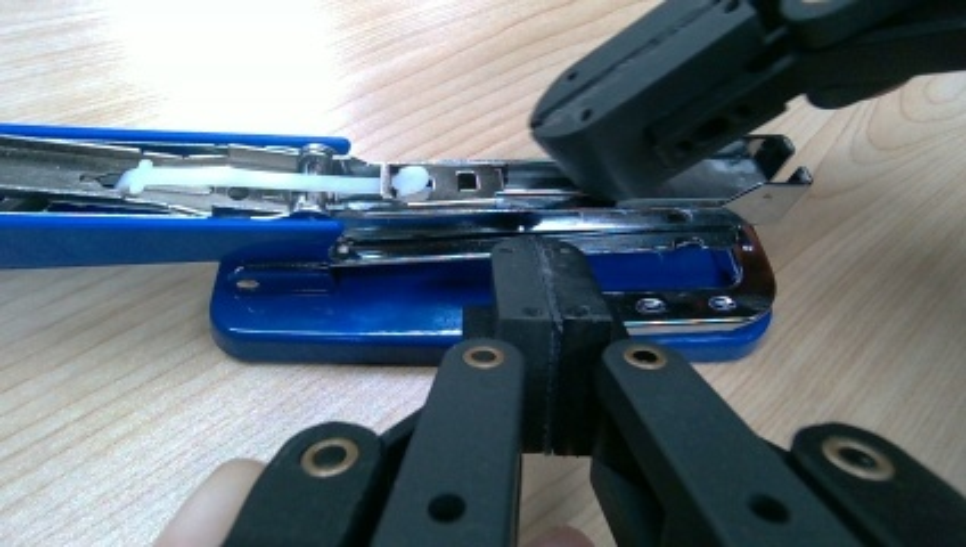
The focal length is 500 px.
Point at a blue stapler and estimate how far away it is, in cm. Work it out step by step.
Pixel: (349, 242)
Edges: (401, 361), (404, 165)
Span in the image = √((404 − 401)² + (361 − 165)²) = 196 px
True span ≈ 4.3 cm
Distance from the camera = focal length × true span ÷ span in the image = 500 × 4.3 ÷ 196 = 11.0 cm
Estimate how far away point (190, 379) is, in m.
0.107
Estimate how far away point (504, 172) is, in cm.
9.9
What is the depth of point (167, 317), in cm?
11.4
